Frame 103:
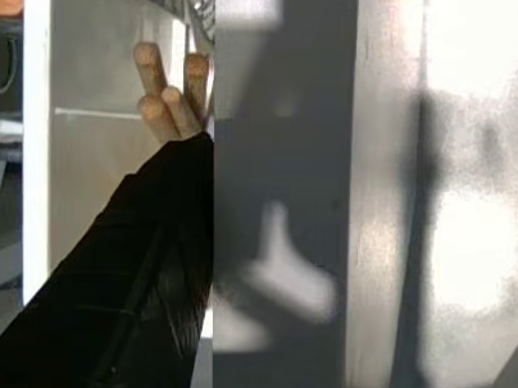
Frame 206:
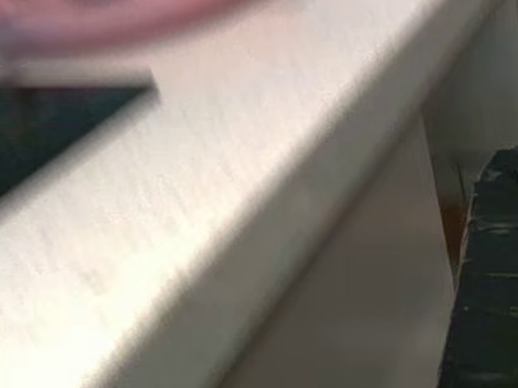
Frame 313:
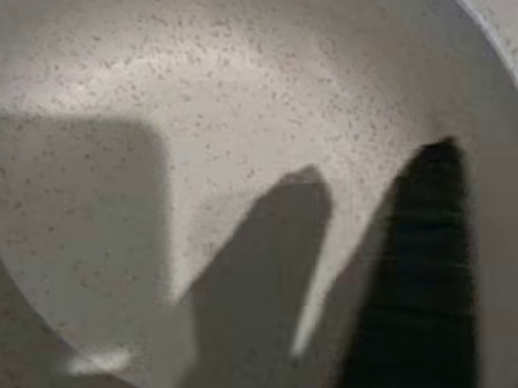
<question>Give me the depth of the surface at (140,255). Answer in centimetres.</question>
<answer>18.4</answer>
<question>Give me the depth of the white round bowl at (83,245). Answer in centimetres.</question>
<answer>18.4</answer>
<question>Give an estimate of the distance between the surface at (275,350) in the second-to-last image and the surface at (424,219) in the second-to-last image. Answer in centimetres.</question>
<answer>18.4</answer>
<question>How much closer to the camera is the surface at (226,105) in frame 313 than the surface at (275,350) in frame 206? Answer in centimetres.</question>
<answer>17.3</answer>
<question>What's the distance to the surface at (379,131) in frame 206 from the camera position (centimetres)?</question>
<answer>39.3</answer>
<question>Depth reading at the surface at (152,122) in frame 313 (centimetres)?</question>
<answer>18.7</answer>
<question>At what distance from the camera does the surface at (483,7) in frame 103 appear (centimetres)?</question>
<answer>78.4</answer>
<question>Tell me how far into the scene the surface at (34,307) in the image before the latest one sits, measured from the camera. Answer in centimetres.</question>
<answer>27.8</answer>
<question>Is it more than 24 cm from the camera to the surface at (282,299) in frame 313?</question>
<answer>Nope</answer>
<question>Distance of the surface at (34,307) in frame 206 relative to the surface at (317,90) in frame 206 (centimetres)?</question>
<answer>15.6</answer>
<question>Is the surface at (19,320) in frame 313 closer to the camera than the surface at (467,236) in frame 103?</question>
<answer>Yep</answer>
